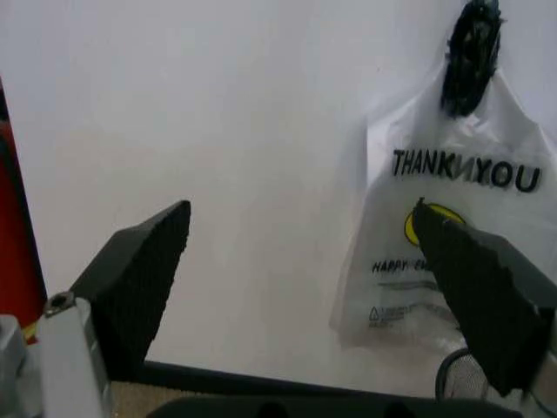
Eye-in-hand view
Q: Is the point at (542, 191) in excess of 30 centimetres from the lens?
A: Yes.
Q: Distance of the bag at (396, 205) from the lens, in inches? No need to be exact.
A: 17
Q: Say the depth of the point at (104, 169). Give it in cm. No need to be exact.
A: 53
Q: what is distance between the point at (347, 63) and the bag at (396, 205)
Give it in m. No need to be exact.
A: 0.19
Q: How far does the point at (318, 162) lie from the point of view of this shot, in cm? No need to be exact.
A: 50
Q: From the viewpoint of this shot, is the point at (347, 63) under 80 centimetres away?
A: Yes.
